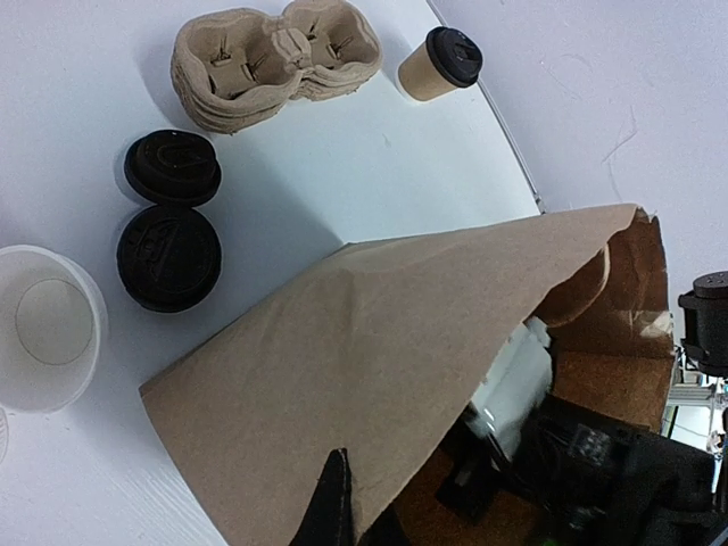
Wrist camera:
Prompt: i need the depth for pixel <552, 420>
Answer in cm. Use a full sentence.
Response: From the viewpoint of this photo, pixel <552, 420> is 15.9 centimetres away.

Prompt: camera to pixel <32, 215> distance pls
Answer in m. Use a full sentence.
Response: From where the picture was taken, pixel <32, 215> is about 0.254 metres away.

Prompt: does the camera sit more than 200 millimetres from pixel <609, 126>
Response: yes

